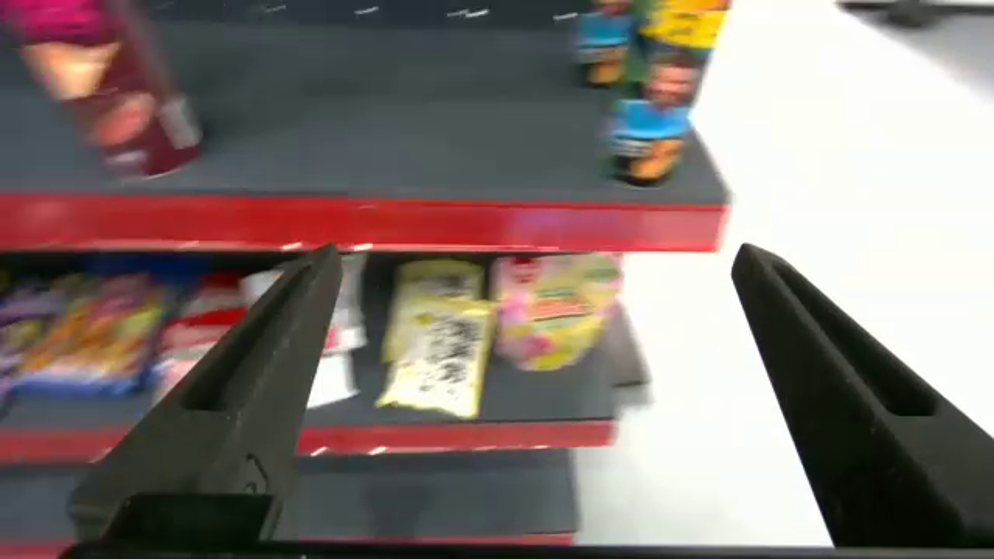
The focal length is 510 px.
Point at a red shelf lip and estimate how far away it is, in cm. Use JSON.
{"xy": [50, 222], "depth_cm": 37.9}
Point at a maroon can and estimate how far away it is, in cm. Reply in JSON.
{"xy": [90, 56], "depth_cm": 30.8}
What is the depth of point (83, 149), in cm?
40.6
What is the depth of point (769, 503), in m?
1.210
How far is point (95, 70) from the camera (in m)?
0.314
